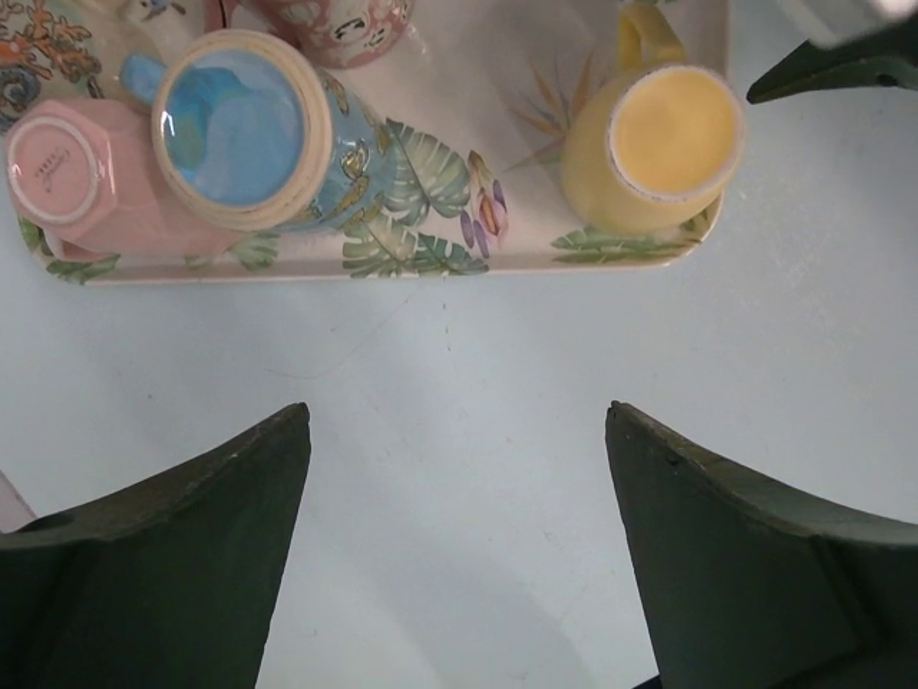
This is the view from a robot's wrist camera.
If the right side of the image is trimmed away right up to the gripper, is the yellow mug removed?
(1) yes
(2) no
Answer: 1
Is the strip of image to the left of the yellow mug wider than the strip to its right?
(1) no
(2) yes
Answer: 2
